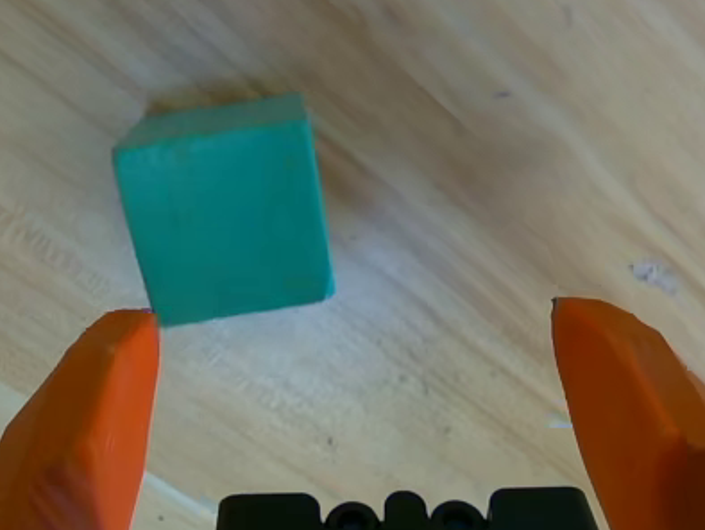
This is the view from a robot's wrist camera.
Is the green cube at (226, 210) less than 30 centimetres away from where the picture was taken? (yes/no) Yes
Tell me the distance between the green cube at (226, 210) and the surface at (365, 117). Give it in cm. 5.3 centimetres
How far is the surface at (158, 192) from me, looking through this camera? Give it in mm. 142 millimetres
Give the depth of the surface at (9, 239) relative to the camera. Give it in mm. 183 millimetres
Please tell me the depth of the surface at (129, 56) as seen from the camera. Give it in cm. 17.0 centimetres
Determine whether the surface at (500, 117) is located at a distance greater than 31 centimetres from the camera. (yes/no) No
